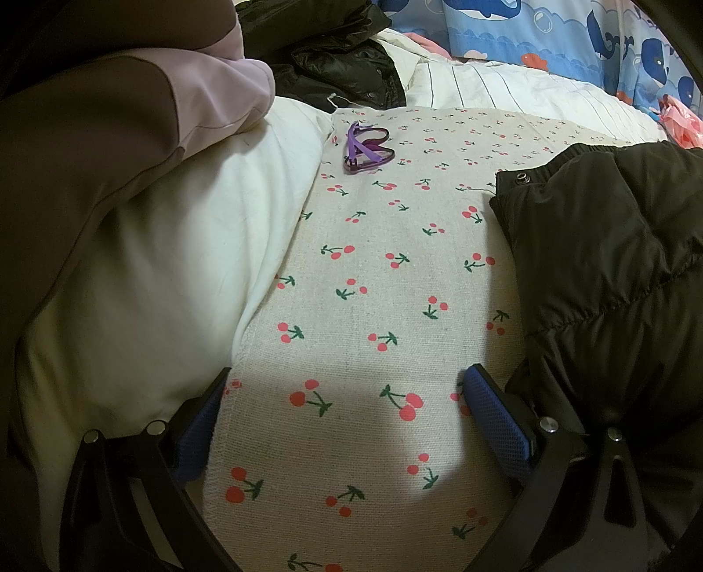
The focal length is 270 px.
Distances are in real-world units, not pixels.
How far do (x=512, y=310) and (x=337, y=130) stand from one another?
0.27 metres

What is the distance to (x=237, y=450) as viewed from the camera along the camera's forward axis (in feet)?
0.26

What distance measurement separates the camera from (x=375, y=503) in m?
0.07

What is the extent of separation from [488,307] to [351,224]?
9.0 cm

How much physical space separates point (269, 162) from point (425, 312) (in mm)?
115

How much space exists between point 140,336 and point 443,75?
602 mm

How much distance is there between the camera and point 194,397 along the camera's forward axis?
86mm

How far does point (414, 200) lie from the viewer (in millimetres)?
165

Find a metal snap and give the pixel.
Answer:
(523, 177)

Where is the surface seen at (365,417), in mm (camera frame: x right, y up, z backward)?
(5, -44, -88)

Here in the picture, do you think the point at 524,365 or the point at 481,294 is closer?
the point at 524,365

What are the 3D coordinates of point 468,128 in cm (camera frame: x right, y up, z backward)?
(13.8, 19.3, -25.0)

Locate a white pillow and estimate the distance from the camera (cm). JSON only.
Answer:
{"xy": [175, 246], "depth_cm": 8.9}

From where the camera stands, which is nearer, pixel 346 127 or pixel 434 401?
pixel 434 401

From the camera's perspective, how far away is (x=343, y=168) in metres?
0.21

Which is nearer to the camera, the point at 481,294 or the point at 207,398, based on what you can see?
the point at 207,398

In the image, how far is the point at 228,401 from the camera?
0.09m

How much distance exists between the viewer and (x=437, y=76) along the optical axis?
0.38 meters

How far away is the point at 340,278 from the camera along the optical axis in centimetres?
13.0
